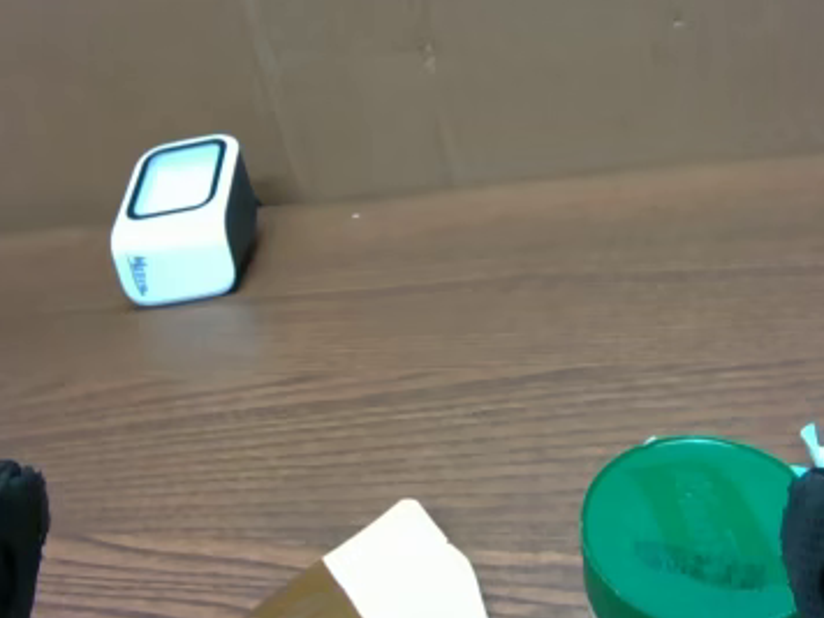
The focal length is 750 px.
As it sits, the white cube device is 3.3 inches tall.
